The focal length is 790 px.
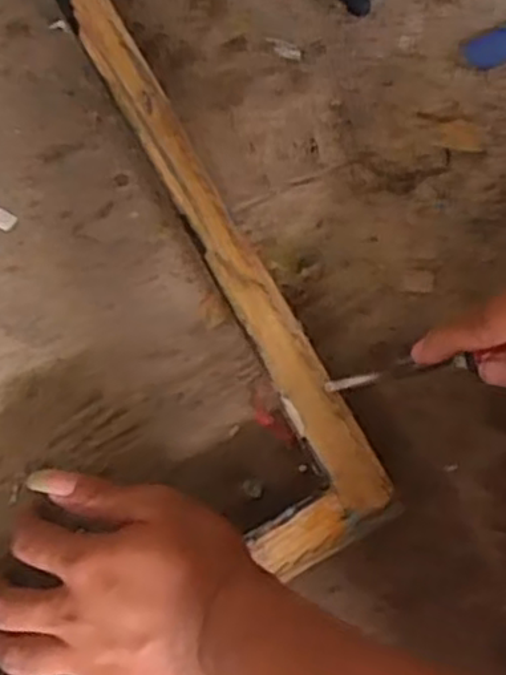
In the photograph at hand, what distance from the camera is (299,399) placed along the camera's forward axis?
1.489 feet

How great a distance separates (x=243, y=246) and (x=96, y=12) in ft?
0.584

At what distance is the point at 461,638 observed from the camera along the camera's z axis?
475 millimetres

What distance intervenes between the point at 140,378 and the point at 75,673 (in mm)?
164

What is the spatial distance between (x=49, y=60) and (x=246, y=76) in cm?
13.5

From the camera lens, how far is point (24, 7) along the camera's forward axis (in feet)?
1.706

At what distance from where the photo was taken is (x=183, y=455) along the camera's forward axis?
0.484 metres

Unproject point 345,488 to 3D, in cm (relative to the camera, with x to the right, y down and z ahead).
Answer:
(5.1, 8.1, 44.9)

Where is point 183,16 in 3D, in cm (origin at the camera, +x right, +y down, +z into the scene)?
(-4.8, -22.4, 53.0)

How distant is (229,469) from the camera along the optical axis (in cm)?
48.7

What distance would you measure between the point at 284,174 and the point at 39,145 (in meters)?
0.165

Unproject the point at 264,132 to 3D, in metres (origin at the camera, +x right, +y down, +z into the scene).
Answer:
(0.008, -0.139, 0.522)

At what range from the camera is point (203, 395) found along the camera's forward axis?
0.484 meters

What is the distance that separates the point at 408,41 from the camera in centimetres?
53.2

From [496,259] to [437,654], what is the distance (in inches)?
9.26

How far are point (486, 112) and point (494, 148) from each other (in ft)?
0.090

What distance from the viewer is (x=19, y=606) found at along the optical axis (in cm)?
41.3

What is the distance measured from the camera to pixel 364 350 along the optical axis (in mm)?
492
